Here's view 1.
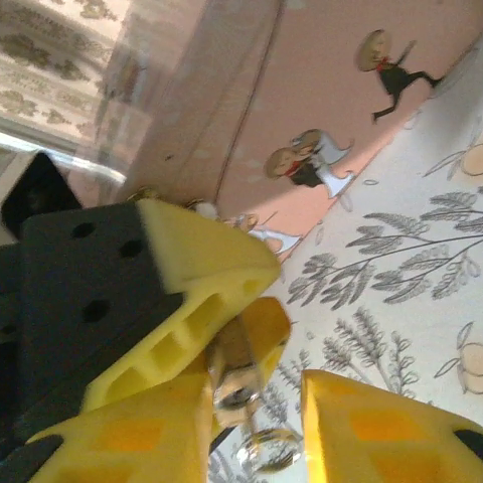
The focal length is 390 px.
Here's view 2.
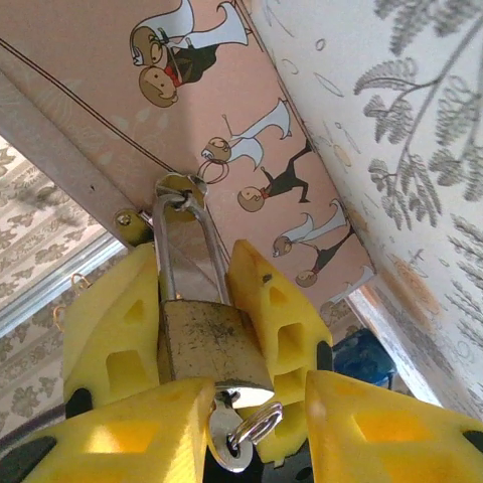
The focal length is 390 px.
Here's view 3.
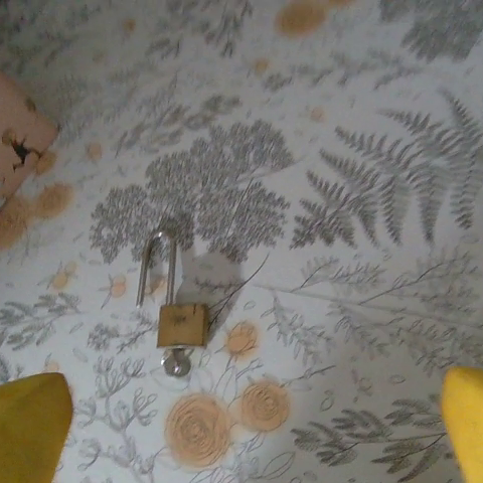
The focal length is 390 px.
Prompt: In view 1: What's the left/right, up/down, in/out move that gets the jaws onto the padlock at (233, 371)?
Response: 5 mm left / 4 mm up / 2 mm forward

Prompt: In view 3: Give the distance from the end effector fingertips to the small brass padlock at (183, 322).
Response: 146 mm

